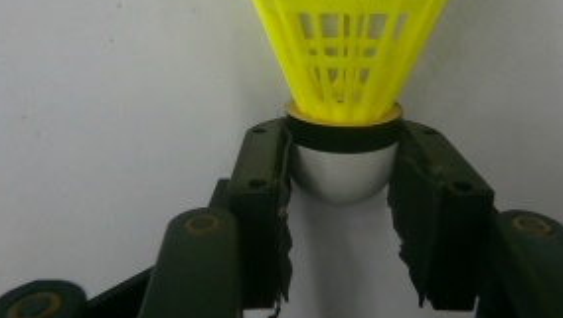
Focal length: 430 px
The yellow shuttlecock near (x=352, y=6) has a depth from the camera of 0.068 metres.
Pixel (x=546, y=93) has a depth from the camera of 0.113 metres.
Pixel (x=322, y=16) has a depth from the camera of 0.072 metres.
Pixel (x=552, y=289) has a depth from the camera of 0.053 metres.
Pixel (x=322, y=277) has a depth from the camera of 0.117 metres.
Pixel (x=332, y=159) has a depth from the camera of 0.082 metres.
